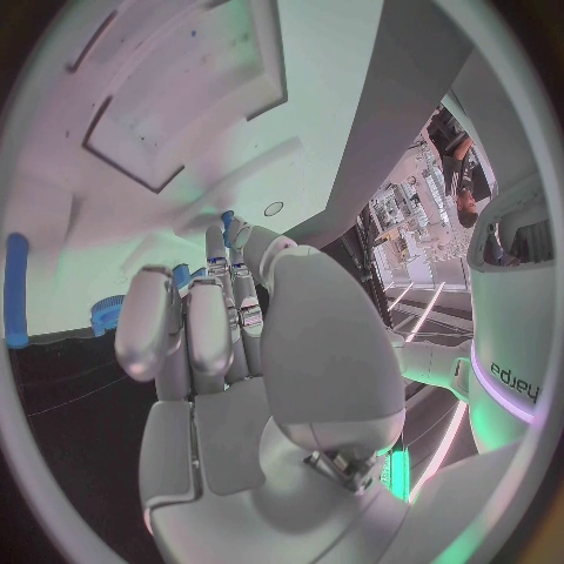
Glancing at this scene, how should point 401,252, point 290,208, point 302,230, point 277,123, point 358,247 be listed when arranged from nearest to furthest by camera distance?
point 277,123
point 290,208
point 302,230
point 358,247
point 401,252

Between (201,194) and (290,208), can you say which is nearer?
(201,194)

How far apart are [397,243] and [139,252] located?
391.0cm

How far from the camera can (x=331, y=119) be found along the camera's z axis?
84 mm

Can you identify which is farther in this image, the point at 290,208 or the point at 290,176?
the point at 290,208

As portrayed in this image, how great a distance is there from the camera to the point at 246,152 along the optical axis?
0.081 meters

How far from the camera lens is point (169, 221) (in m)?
0.098

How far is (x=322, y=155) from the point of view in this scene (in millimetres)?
118

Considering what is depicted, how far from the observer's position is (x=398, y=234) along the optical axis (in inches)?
104.18

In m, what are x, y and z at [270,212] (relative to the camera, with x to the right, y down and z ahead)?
(-0.006, -0.059, 0.162)

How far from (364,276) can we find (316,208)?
56.3cm

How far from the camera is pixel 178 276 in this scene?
152 mm

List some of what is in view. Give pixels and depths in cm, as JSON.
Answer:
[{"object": "board", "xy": [178, 131], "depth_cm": 4.0}]

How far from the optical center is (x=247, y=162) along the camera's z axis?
8.9 centimetres

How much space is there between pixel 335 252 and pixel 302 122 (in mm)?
652

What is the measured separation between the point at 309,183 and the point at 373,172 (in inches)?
5.04

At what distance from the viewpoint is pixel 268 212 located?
159 millimetres

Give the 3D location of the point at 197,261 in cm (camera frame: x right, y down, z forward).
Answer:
(-9.4, -1.9, 17.5)
